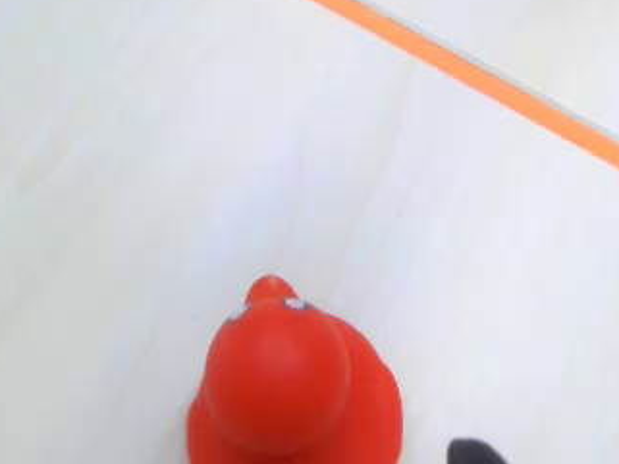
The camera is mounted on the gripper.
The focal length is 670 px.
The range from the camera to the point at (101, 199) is 0.225 m.
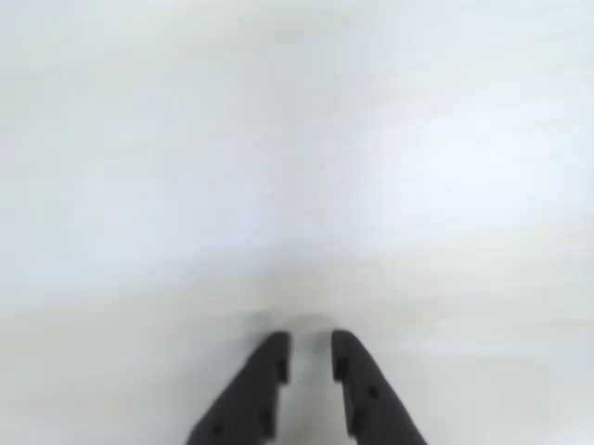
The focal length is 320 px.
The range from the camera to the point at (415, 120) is 0.118 m.
